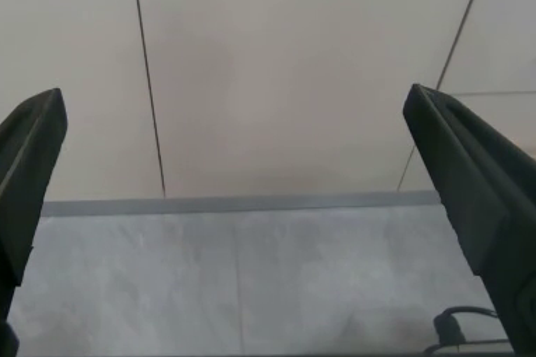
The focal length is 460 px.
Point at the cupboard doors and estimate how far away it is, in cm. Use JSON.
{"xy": [220, 20], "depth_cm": 54.7}
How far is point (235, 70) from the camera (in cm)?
59.7
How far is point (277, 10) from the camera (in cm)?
54.0
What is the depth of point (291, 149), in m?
0.702
